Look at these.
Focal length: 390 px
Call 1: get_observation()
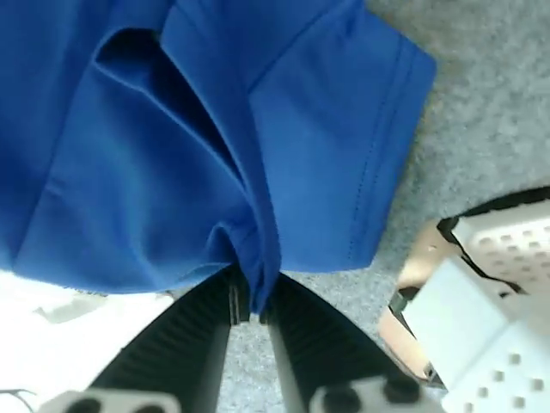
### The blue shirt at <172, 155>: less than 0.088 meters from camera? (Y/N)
N

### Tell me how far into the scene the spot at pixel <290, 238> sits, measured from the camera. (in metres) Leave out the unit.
0.19

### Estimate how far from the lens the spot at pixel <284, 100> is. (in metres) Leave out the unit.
0.15

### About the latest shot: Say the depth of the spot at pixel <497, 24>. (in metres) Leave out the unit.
0.16

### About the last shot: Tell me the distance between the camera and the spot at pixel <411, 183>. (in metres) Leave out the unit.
0.19

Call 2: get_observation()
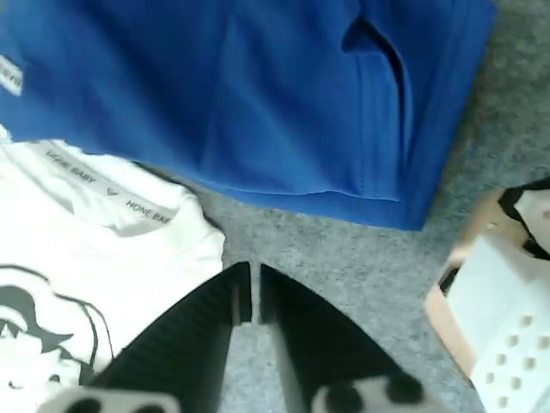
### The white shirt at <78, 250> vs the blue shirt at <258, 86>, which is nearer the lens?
blue shirt

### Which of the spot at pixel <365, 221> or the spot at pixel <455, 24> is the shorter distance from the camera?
spot at pixel <455, 24>

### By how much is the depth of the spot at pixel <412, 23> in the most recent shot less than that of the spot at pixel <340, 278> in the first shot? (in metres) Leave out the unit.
0.04

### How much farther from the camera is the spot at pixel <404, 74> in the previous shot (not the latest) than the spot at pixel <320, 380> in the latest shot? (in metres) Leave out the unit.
0.08

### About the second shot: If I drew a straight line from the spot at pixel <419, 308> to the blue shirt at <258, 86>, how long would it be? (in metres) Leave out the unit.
0.15

